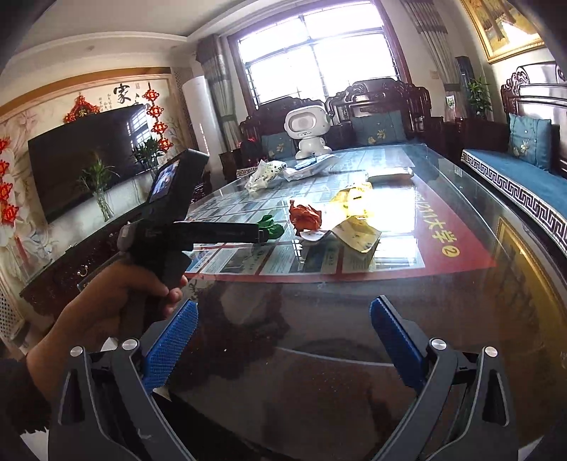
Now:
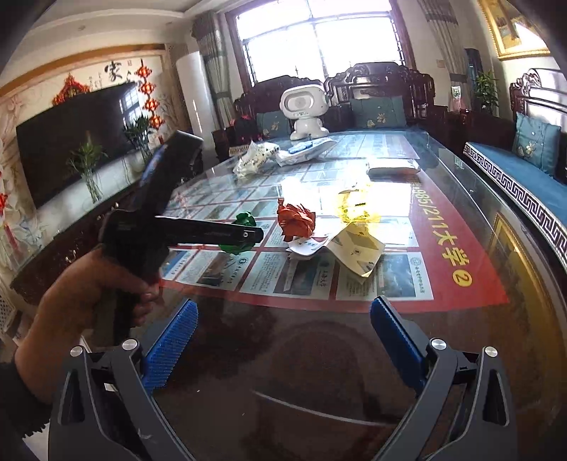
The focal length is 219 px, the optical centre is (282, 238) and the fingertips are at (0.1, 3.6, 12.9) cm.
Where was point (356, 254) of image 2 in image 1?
[357, 237]
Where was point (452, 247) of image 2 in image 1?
[440, 230]
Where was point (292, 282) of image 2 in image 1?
[304, 263]
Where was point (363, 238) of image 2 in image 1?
[362, 227]
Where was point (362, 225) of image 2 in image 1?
[361, 218]
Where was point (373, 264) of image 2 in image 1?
[371, 244]
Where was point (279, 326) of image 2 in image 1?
[295, 295]
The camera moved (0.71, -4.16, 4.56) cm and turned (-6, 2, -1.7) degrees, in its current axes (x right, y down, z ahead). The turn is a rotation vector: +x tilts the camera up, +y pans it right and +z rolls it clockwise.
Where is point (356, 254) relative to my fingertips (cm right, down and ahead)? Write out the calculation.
Match in image 1: (357, 237)
Lens distortion: small
Without the rotation = (357, 237) rotated by (6, -2, 1.7) degrees = (349, 216)
Parallax in y = 216 - 254 = -38 px
Pixels from centre = 216 - 238 = -22 px
Depth = (focal length * move down - pixels from centre * move ahead) / parallax = (219 * (-4.16) - (-22) * 4.56) / (-38) = (-911.04 - (-100.32)) / (-38) = -810.72 / (-38) = 21.3 cm
Right of the camera ~ 7.6 cm
Down from the camera ~ 1.6 cm
From the fingertips = (right, down, depth) - fingertips = (7.6, 1.6, 21.3) - (0.1, 3.6, 12.9) = (7.5, -2.0, 8.4) cm
Between the fingers? no
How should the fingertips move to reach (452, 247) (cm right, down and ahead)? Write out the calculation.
Match in image 1: (440, 230)
Lens distortion: too large to triangulate
Estimated depth ~ 20.7 cm
Right of the camera ~ 20.7 cm
Down from the camera ~ 1.1 cm
From the fingertips = (right, down, depth) - fingertips = (20.7, 1.1, 20.7) - (0.1, 3.6, 12.9) = (20.6, -2.5, 7.8) cm
Between the fingers? no
